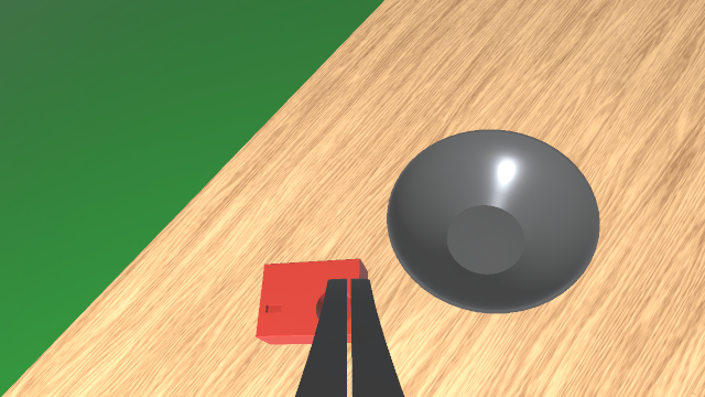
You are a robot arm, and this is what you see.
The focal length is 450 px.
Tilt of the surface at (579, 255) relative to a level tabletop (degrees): 61 deg
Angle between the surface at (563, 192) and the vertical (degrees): 37 deg
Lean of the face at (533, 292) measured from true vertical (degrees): 40 deg
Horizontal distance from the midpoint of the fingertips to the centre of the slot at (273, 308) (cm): 14.0 cm
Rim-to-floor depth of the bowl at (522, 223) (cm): 5.4 cm
